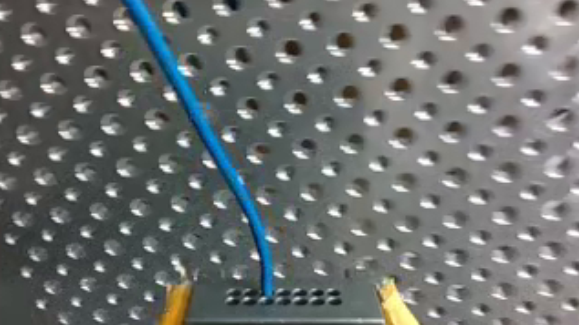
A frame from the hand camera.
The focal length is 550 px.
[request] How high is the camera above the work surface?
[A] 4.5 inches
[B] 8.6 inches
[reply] B
